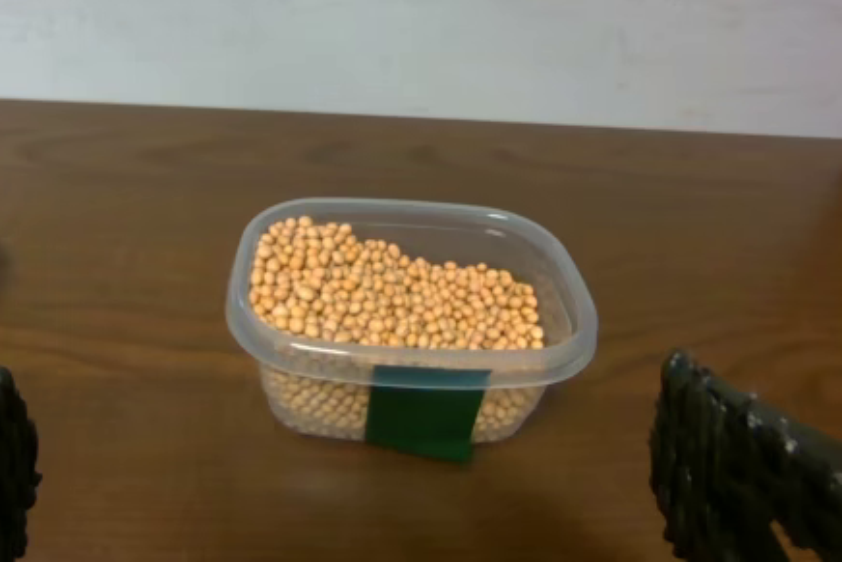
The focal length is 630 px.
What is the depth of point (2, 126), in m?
0.554
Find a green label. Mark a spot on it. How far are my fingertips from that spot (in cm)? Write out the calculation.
Where the fingertips would meet: at (328, 441), depth ~ 9.5 cm
Green label: at (420, 420), depth ~ 27.1 cm
Forward = object depth - fingertip depth = 27.1 - 9.5 = 17.6 cm
Right of the fingertips ~ 3.9 cm
Down from the fingertips ~ 5.6 cm
Straight-line distance = sqrt(forward**2 + right**2 + down**2) = sqrt(17.6**2 + 3.9**2 + 5.6**2) = 18.9 cm
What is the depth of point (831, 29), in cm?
62.2
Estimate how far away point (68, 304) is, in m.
0.362
